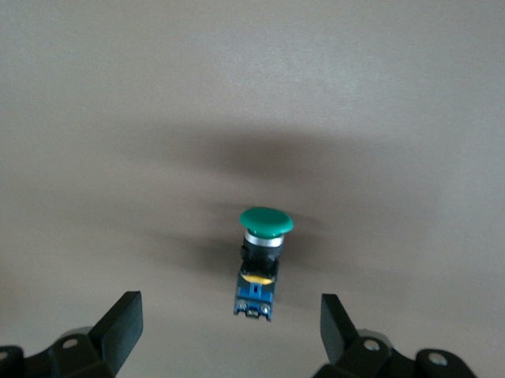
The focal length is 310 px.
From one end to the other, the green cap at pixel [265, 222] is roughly 1.5 in.
